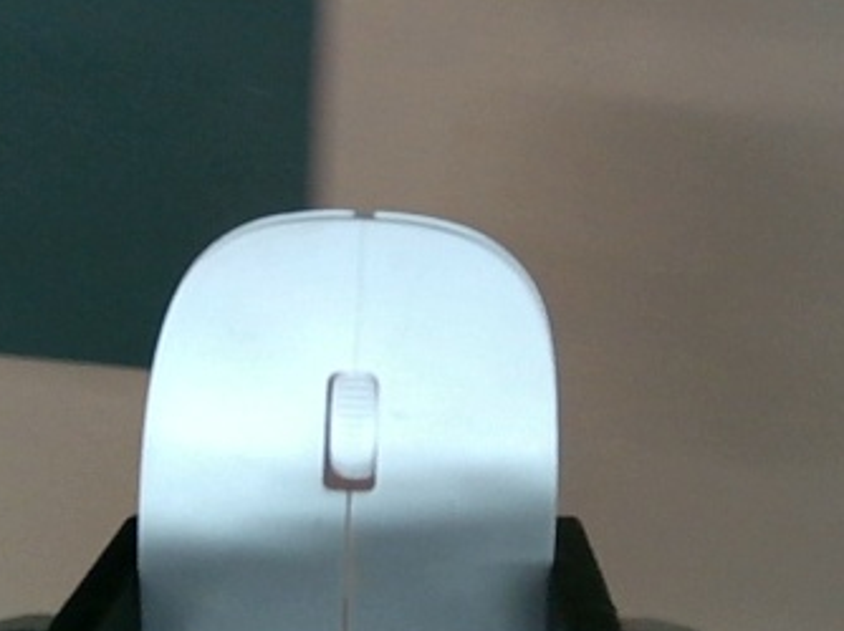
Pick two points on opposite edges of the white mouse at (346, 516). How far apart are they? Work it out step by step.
Real size: about 5.7 cm
Edges: (142, 516), (552, 516)
Size in pixels = 552 - 142 = 410 px
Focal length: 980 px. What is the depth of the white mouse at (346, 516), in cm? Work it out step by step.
Depth = focal length * real size / size in pixels = 980 * 5.7 / 410 = 13.6 cm
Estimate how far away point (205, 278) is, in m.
0.135
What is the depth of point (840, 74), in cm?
29.1
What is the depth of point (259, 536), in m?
0.134
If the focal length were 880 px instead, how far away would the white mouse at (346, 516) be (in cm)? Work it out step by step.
Depth = focal length * real size / size in pixels = 880 * 5.7 / 410 = 12.2 cm
